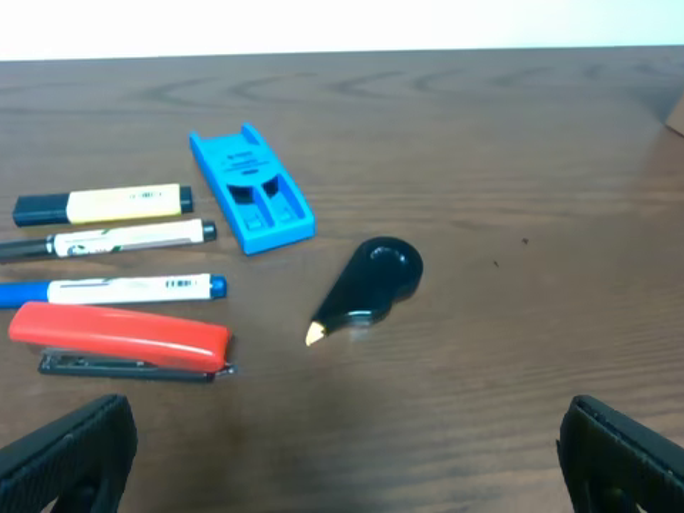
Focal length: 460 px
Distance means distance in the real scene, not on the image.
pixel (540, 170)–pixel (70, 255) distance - 38.4 cm
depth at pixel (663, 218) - 37.7 cm
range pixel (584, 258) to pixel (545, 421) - 14.5 cm
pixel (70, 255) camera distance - 30.1 cm
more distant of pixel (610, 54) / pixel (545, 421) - Pixel (610, 54)
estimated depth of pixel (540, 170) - 41.8 cm
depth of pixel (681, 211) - 38.7 cm
